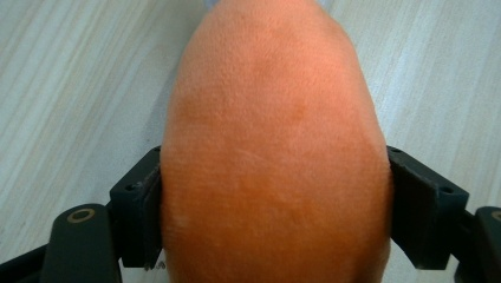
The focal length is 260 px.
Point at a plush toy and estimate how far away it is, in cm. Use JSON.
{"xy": [272, 118], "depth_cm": 6.4}
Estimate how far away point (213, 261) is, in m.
0.064
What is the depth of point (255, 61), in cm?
6.7
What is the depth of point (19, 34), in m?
0.121
